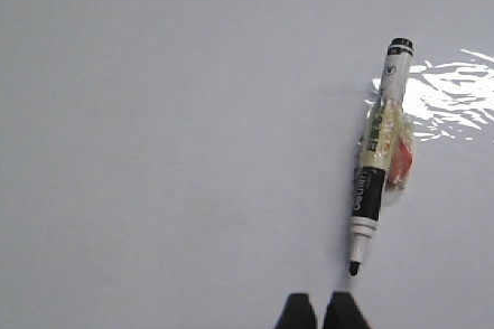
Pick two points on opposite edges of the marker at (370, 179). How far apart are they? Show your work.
True span ≈ 13.8 cm
Edges: (351, 274), (399, 39)
Apparent span = sqrt((399 - 351)^2 + (274 - 39)^2) = 240 px
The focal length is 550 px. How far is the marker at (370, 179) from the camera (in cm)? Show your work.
Distance from the camera = focal length * true span / apparent span = 550 * 13.8 / 240 = 31.6 cm
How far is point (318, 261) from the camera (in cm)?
30.0
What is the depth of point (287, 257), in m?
0.301
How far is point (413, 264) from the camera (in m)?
0.298
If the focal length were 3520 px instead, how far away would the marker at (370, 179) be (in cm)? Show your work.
Distance from the camera = focal length * true span / apparent span = 3520 * 13.8 / 240 = 202.4 cm
